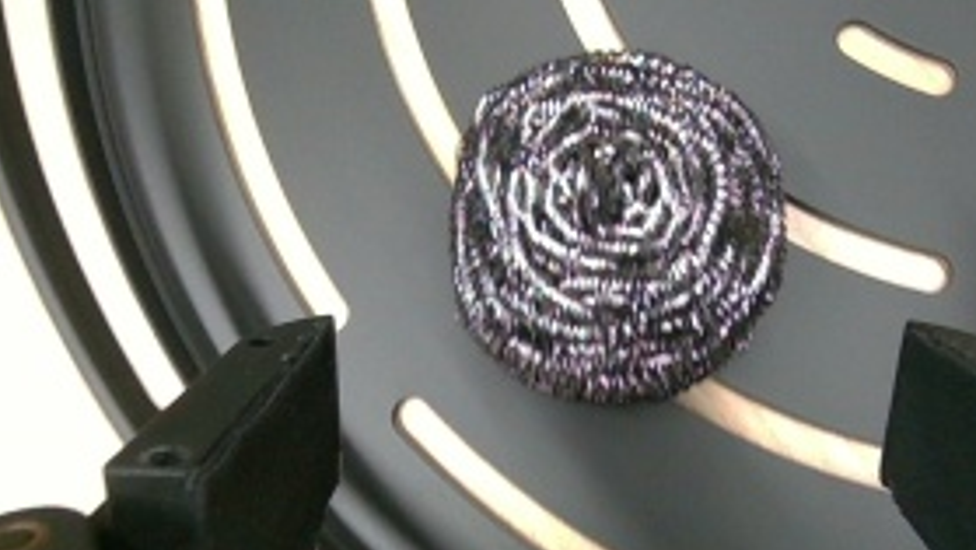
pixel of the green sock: can't see any green sock
